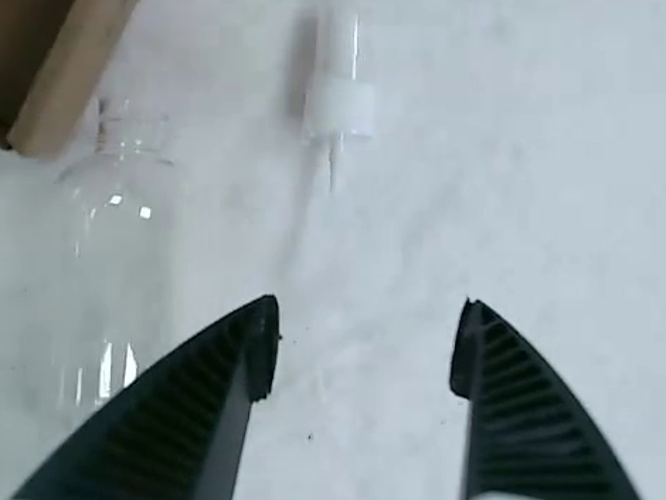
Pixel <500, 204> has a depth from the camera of 23.7 cm.
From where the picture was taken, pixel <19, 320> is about 20.2 cm away.
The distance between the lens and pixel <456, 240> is 23.4 cm.
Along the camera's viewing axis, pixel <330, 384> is 22.7 cm out.
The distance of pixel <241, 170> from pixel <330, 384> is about 8.1 cm.
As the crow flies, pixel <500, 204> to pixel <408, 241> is 3.8 cm.
